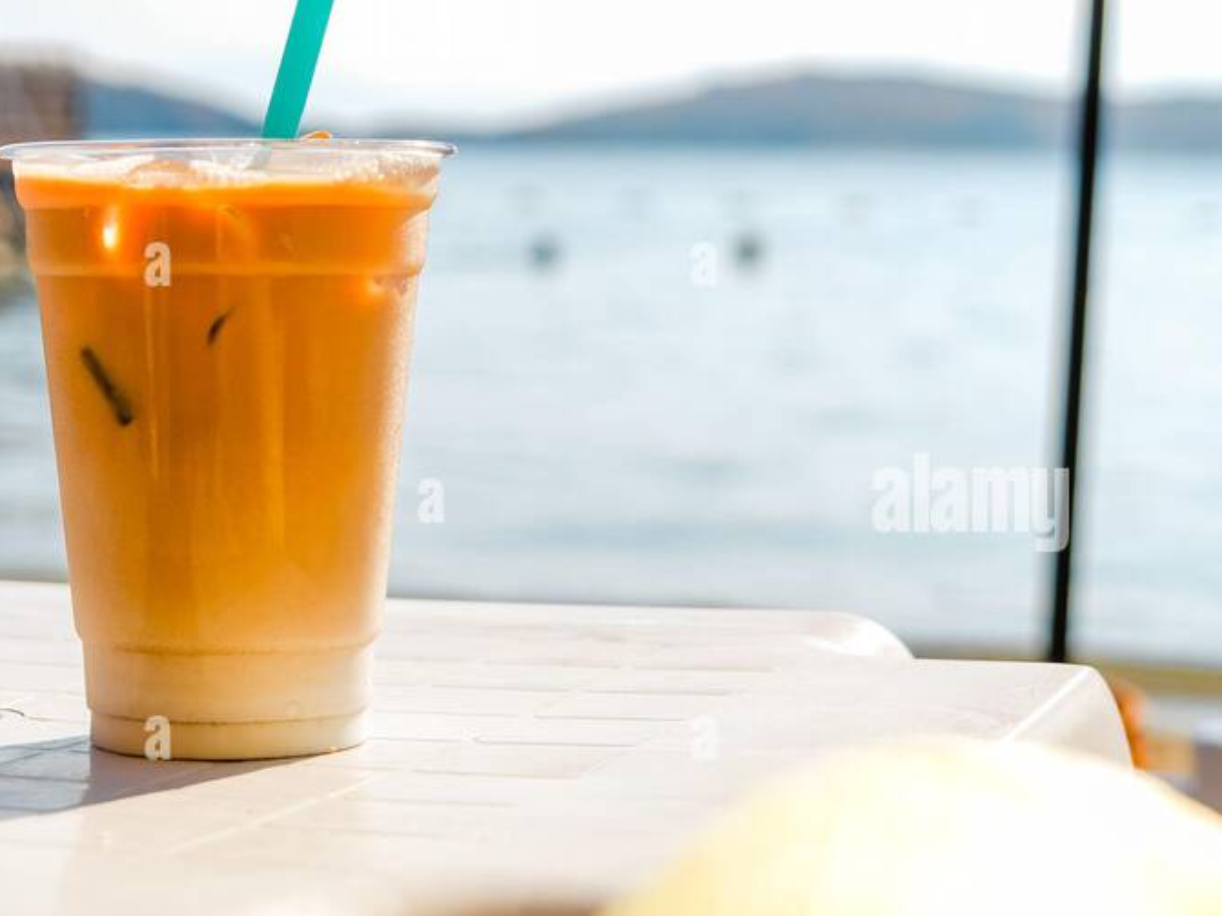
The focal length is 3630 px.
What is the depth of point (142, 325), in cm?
69.3
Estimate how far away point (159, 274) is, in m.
0.690
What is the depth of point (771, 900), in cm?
56.2
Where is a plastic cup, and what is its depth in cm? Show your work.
Location: (226, 425)
Opposite edges: (226, 141), (226, 753)
Apparent size = 753 - 141 = 612 px
Physical size ≈ 11.7 cm
Distance = focal length · physical size / apparent size = 3630 · 11.7 / 612 = 69.4 cm
